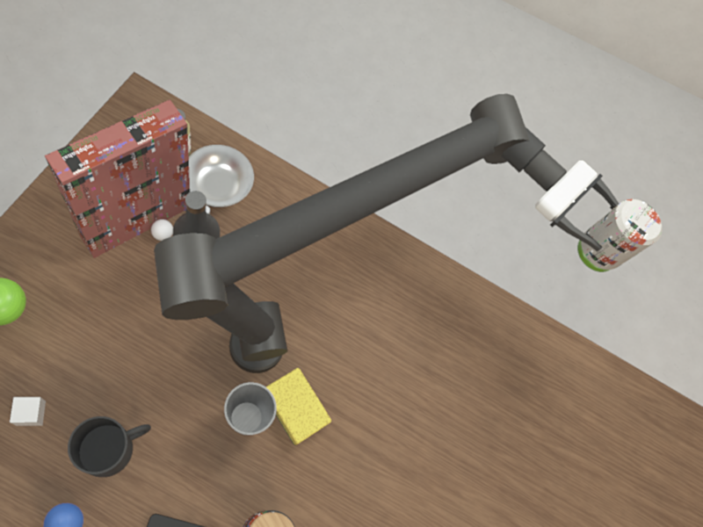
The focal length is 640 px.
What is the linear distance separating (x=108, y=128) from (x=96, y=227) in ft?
0.66

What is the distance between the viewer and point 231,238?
2.571ft

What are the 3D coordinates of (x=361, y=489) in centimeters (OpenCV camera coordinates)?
(1.8, 40.1, 113.4)

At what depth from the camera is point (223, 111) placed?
94.17 inches

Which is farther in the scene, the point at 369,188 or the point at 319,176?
the point at 319,176

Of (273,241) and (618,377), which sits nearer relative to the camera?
(273,241)

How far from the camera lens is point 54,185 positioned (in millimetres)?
1217

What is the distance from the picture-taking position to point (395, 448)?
1.17 meters

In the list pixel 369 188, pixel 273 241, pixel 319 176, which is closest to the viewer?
pixel 273 241

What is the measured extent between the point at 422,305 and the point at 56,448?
706 millimetres

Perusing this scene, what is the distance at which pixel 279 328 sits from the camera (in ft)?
3.52

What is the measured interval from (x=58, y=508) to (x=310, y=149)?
1666 millimetres

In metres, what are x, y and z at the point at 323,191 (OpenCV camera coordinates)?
(-0.037, -0.098, 0.861)

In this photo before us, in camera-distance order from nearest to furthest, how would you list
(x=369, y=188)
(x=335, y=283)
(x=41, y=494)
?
(x=369, y=188)
(x=41, y=494)
(x=335, y=283)

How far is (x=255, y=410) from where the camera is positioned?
114.1cm

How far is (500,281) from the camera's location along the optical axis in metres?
2.38

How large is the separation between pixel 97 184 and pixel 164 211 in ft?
0.75

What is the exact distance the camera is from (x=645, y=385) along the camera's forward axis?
1.33 metres

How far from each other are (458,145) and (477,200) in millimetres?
1575

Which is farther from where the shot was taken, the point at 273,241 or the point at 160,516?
the point at 160,516

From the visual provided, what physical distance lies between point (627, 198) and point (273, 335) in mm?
2075

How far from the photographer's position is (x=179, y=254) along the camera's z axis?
2.439 feet

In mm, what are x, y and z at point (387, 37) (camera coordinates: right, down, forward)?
(153, -951, 2689)
